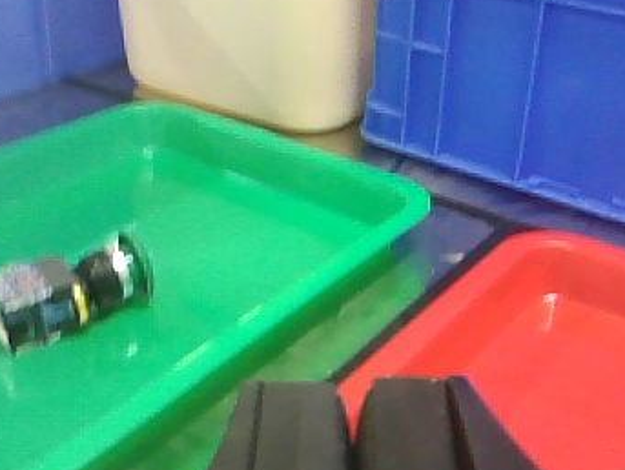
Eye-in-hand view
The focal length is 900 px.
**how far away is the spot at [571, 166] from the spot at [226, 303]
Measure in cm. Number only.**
24.7

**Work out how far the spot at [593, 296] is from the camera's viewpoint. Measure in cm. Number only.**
48.1

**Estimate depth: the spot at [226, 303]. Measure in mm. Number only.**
487

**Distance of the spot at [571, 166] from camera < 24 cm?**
No

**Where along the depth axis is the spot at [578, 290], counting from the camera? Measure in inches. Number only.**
19.1

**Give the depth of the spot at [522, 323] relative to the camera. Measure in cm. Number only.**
47.2

